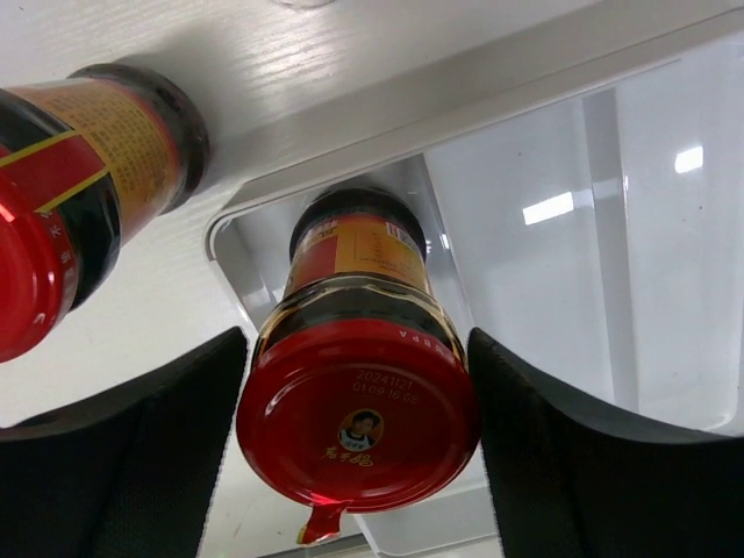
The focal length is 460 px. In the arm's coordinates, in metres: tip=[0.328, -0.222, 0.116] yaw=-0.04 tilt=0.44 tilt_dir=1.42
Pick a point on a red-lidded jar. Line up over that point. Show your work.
Red-lidded jar: at (357, 412)
Where the gripper would land: (353, 334)
Error right in the picture ≈ 0.001 m
Error up in the picture ≈ 0.002 m
Picture right, in the arm's axes = (cos(yaw), sin(yaw)) = (cos(-0.04), sin(-0.04)) = (0.999, -0.040)
Picture up, in the arm's axes = (-sin(yaw), cos(yaw)) = (0.040, 0.999)
Move = error right · picture right + error up · picture up = 0.001 · (0.999, -0.040) + 0.002 · (0.040, 0.999) = (0.001, 0.002) m
New position = tip + move = (0.328, -0.222) + (0.001, 0.002) = (0.329, -0.220) m
Distance to move = √(0.001² + 0.002²) = 0.002 m
Lined up already (within 0.02 m)? 0.002 < 0.02, so yes
